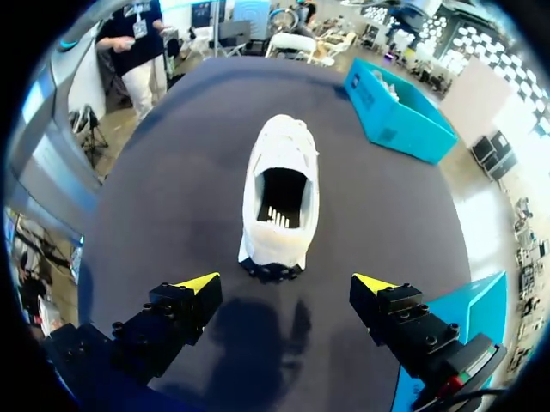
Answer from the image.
Operator: Farther one, the spot at x=313, y=276 or the spot at x=391, y=107?
Robot: Farther: the spot at x=391, y=107
Operator: Farther one, the spot at x=350, y=106 or the spot at x=317, y=239?
Robot: Farther: the spot at x=350, y=106
Operator: Farther one, the spot at x=412, y=257 or the spot at x=291, y=335?
Robot: Farther: the spot at x=412, y=257
Operator: How far does the spot at x=291, y=335 sit from the spot at x=412, y=257?
Robot: Around 270 millimeters.
Operator: What's the distance from my viewpoint to the spot at x=335, y=310?
Robot: Depth: 233 millimeters.
Operator: So how far is the spot at x=391, y=107 from the spot at x=317, y=239?
Robot: They're about 342 millimeters apart.
